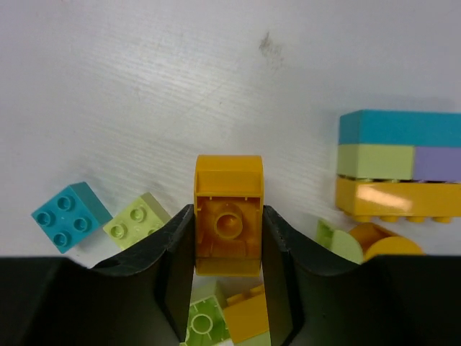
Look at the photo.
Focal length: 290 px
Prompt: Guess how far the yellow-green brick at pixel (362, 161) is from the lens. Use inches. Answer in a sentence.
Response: In camera coordinates, the yellow-green brick at pixel (362, 161) has a depth of 6.1 in.

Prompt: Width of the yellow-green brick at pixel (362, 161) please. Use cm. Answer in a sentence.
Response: The yellow-green brick at pixel (362, 161) is approximately 1.8 cm in width.

